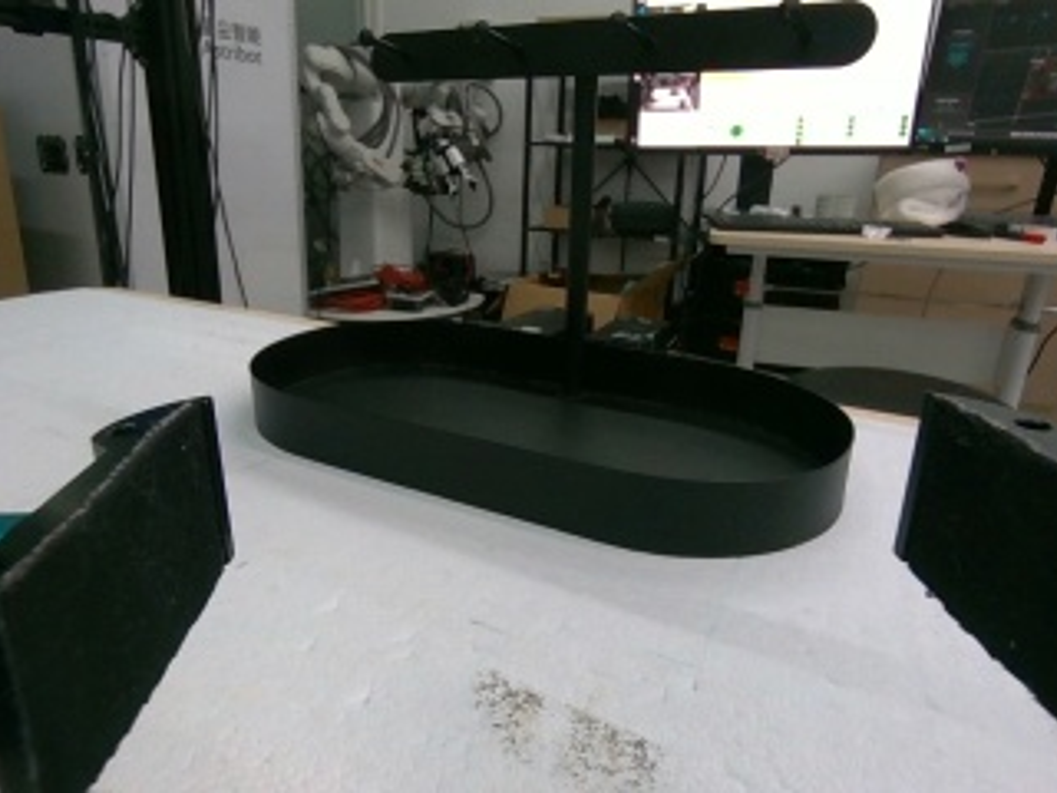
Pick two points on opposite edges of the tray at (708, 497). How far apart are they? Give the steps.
True size ≈ 25.5 cm
Edges: (252, 385), (845, 484)
Size in pixels = √((845 - 252)² + (484 - 385)²) = 601 px
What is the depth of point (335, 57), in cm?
279.2
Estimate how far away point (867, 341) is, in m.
1.747
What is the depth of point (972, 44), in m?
1.485
